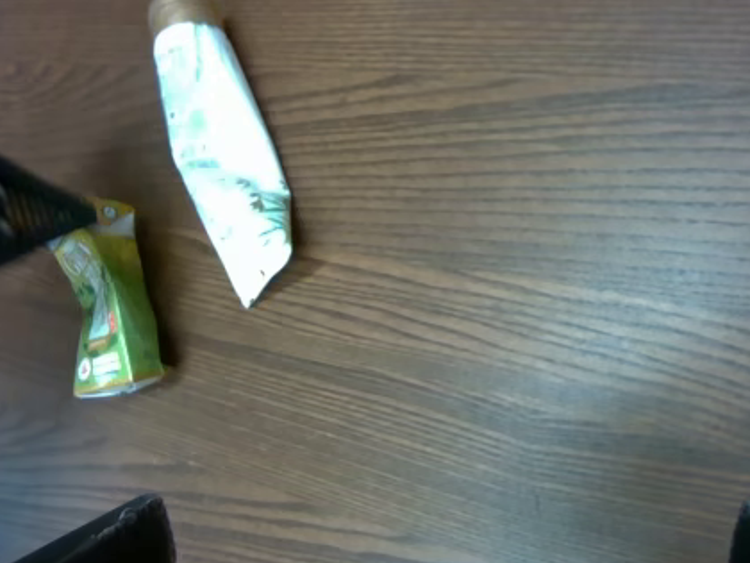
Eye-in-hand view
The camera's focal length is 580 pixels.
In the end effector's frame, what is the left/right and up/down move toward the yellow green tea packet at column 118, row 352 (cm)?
Move the gripper 21.9 cm to the left and 10.9 cm down.
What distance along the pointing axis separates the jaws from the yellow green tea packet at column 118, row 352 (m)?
0.262 m in the pointing direction.
